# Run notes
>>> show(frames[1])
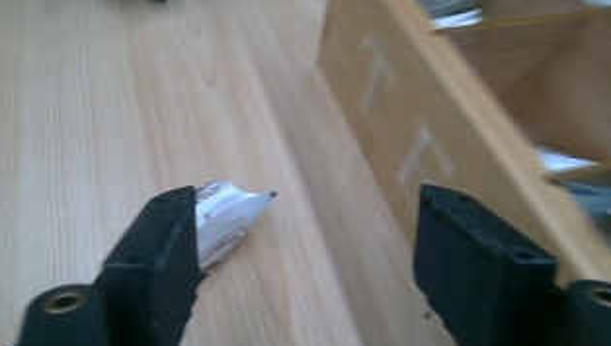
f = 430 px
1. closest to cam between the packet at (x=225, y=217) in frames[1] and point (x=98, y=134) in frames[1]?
the packet at (x=225, y=217) in frames[1]
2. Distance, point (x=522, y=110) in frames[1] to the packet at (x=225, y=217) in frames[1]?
155 millimeters
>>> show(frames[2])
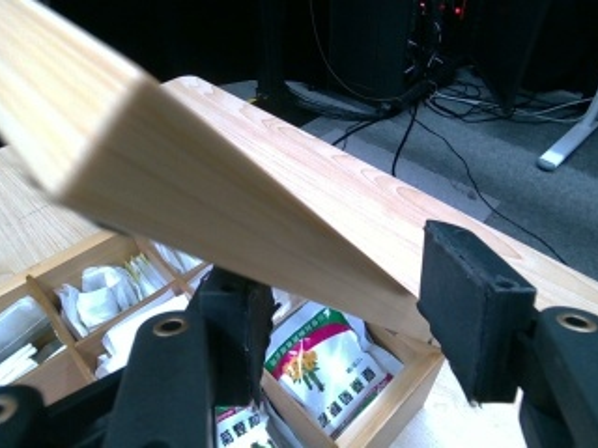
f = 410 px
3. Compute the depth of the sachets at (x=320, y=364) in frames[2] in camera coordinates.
236 millimeters
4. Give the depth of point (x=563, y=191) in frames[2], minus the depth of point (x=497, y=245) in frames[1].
1314 millimeters
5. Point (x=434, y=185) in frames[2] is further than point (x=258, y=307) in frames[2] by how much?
1359 millimeters
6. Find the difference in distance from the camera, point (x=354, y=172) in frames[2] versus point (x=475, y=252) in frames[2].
372 millimeters
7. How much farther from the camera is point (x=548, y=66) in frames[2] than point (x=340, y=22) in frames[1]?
1561 millimeters
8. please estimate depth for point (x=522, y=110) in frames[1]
219 millimeters
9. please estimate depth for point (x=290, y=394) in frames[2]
206 millimeters
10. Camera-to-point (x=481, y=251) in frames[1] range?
78 millimeters
